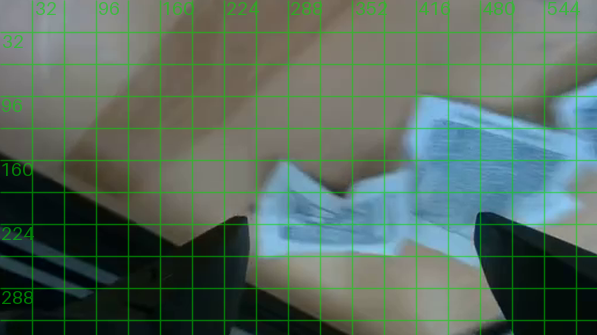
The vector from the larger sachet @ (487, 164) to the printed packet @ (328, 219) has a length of five centimetres.
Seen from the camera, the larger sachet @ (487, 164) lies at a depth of eleven centimetres.
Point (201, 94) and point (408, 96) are five centimetres apart.
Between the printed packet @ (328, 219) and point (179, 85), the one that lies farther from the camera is the printed packet @ (328, 219).
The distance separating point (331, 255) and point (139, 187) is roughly seven centimetres.
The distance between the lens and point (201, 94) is ten centimetres.
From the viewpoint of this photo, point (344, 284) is sixteen centimetres away.
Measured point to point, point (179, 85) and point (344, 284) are ten centimetres apart.
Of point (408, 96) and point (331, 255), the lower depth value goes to point (408, 96).
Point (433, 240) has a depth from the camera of thirteen centimetres.
